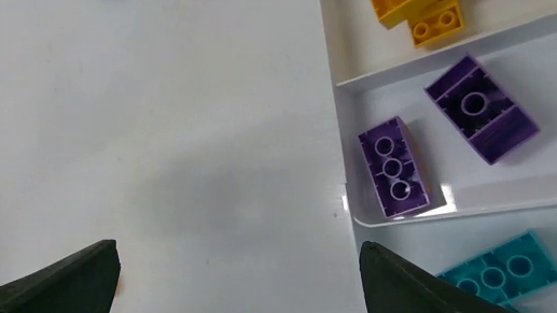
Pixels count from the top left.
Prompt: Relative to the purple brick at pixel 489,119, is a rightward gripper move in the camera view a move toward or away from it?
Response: toward

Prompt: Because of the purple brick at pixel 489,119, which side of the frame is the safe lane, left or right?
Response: left

